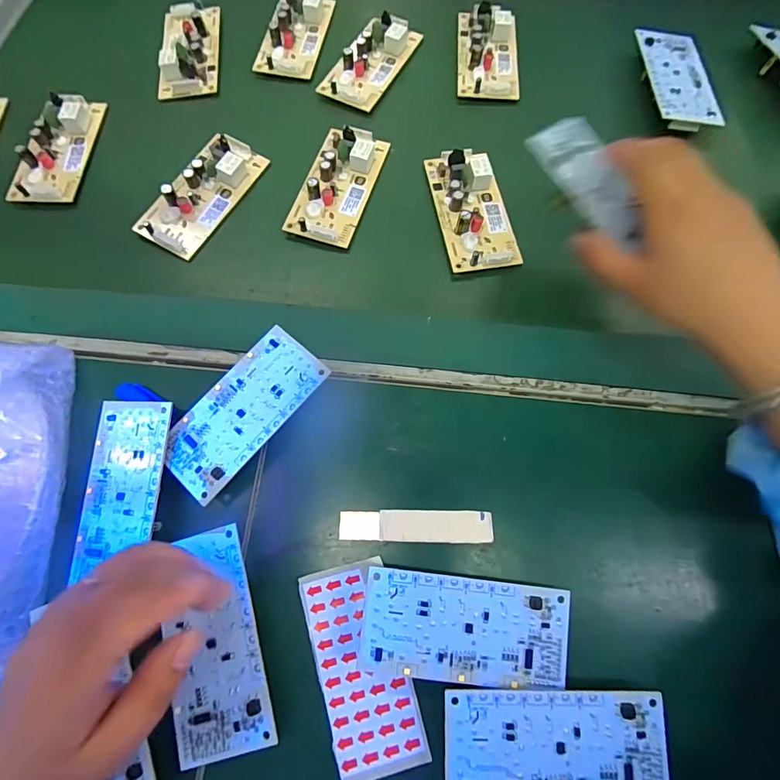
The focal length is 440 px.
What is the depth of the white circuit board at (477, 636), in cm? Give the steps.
Opposite edges: (362, 618), (568, 645)
Actual span ~ 11.6 cm
Span in pixels = sqrt((568 - 362)**2 + (645 - 618)**2) = 208 px
Distance = focal length * actual span / span in pixels = 440 * 11.6 / 208 = 24.5 cm
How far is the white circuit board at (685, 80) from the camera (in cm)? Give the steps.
Opposite edges: (658, 31), (696, 132)
Actual span ~ 9.4 cm
Span in pixels = sqrt((696 - 658)**2 + (132 - 31)**2) = 108 px
Distance = focal length * actual span / span in pixels = 440 * 9.4 / 108 = 38.3 cm
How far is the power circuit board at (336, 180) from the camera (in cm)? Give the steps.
Opposite edges: (362, 129), (314, 242)
Actual span ~ 10.1 cm
Span in pixels = sqrt((362 - 314)**2 + (242 - 129)**2) = 123 px
Distance = focal length * actual span / span in pixels = 440 * 10.1 / 123 = 36.1 cm
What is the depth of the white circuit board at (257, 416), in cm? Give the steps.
Opposite edges: (303, 345), (177, 479)
Actual span ~ 12.0 cm
Span in pixels = sqrt((303 - 177)**2 + (479 - 345)**2) = 184 px
Distance = focal length * actual span / span in pixels = 440 * 12.0 / 184 = 28.7 cm
